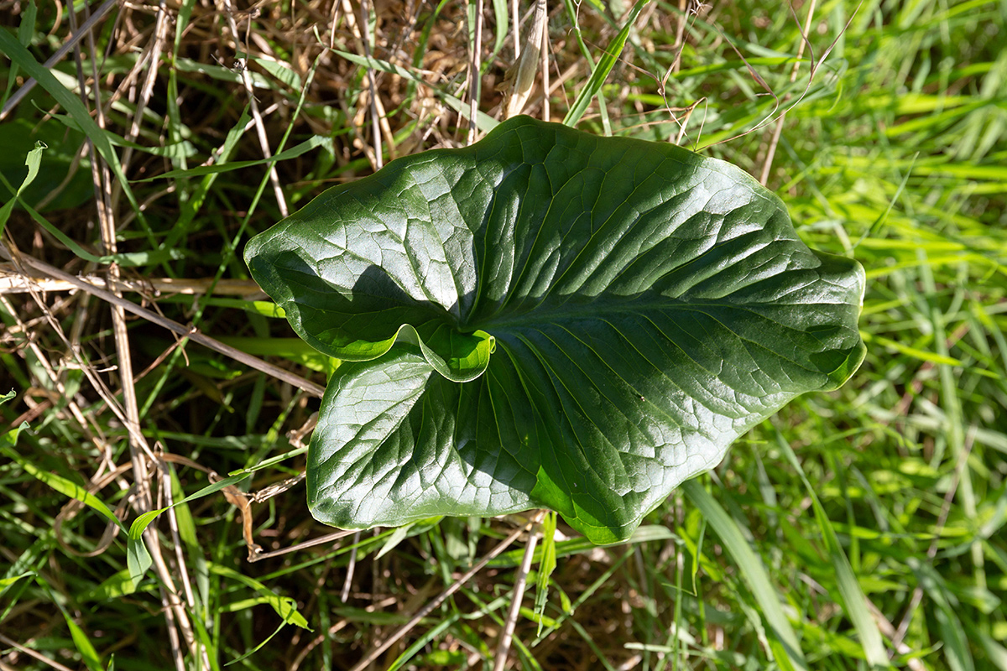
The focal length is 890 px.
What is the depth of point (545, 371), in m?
0.29
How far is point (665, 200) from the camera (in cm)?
27.1
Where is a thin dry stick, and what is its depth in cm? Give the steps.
Pixel: (175, 327)
Opposite edges: (18, 257), (323, 390)
Apparent size = √((323 − 18)² + (390 − 257)²) = 333 px
Real size ≈ 11.1 cm
Distance from the camera = focal length × real size / apparent size = 890 × 11.1 / 333 = 29.7 cm
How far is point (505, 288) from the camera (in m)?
0.28
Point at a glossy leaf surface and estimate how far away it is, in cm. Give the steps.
Pixel: (548, 328)
Opposite edges: (311, 343), (860, 298)
Apparent size = √((860 − 311)² + (343 − 298)²) = 551 px
Real size ≈ 16.8 cm
Distance from the camera = focal length × real size / apparent size = 890 × 16.8 / 551 = 27.1 cm
